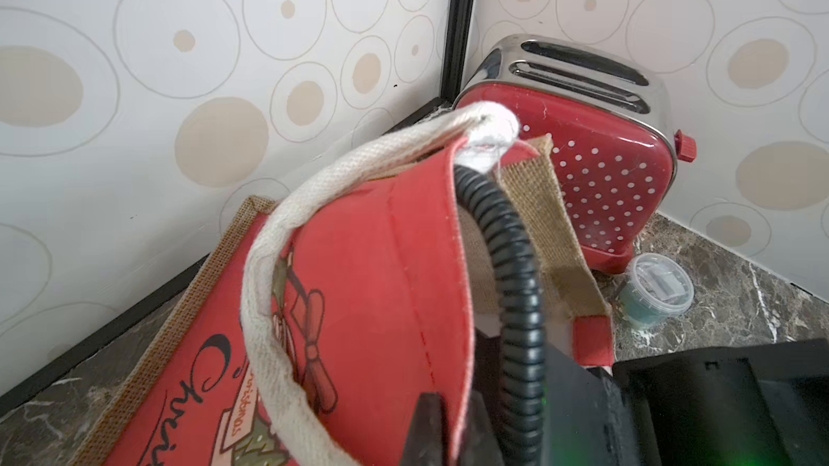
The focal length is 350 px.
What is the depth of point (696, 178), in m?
0.561
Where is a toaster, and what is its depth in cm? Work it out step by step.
Pixel: (581, 96)
Edges: (510, 36), (655, 209)
Size in the image = √((655 - 510)² + (209 - 36)²) = 226 px
Physical size ≈ 25.6 cm
Distance = focal length · physical size / size in the image = 350 · 25.6 / 226 = 39.6 cm
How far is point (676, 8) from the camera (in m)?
0.466
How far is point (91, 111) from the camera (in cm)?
29.6
